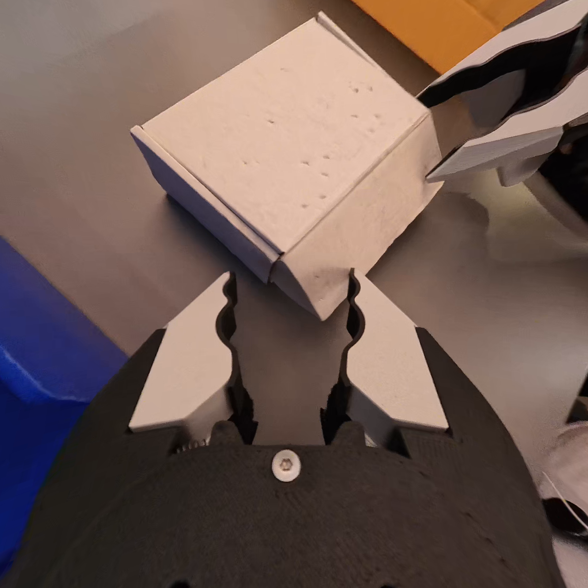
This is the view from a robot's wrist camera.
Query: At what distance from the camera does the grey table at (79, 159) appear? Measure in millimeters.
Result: Approx. 175mm.
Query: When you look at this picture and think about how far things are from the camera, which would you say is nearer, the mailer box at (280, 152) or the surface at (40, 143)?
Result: The mailer box at (280, 152).
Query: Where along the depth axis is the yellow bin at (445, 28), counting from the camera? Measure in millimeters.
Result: Approx. 227mm.
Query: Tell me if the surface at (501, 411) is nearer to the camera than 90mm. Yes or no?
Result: No.
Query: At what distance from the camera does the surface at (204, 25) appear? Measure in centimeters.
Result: Approx. 21.9cm.
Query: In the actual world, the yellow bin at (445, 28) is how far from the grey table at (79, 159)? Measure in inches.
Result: Approx. 13.0in.
